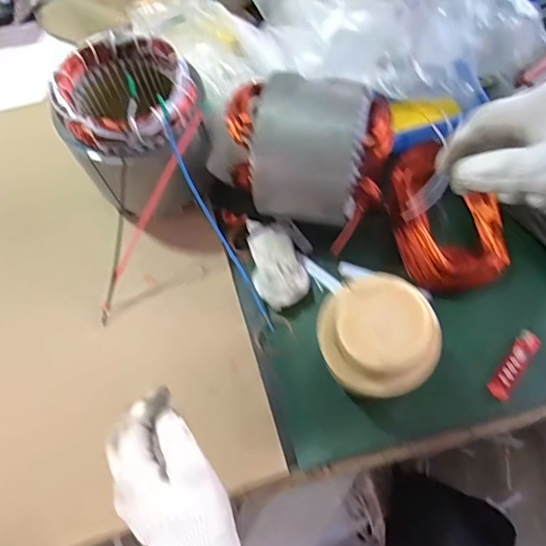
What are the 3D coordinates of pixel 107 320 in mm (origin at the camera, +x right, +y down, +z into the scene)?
(-187, 58, 616)

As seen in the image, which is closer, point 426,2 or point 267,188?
point 267,188

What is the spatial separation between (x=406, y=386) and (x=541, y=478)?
1096mm

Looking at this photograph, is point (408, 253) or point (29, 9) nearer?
point (408, 253)

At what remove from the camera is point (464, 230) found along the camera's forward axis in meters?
0.603

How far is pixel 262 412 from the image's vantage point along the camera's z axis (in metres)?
0.557

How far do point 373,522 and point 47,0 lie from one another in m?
1.095

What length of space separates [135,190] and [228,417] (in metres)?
0.268

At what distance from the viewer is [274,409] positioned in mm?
556

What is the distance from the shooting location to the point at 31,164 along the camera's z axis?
2.377 feet

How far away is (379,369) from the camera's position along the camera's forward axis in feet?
1.432

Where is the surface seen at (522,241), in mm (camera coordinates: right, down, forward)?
(315, -39, 594)

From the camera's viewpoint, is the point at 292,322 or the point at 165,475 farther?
the point at 292,322

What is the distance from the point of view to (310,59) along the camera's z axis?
0.547 metres

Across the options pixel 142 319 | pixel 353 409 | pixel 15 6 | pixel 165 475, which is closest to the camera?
pixel 165 475

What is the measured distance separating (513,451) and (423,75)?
1.122 meters

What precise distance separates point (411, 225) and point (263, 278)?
18.6 centimetres

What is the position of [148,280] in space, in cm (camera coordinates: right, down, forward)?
(-14.6, 1.2, 64.0)

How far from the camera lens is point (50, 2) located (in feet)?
2.762

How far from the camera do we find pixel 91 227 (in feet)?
2.207

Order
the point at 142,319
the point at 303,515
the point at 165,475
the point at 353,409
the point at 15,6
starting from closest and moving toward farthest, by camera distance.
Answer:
1. the point at 165,475
2. the point at 353,409
3. the point at 142,319
4. the point at 15,6
5. the point at 303,515

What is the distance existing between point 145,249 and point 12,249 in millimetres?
165

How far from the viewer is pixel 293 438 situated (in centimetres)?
54.1
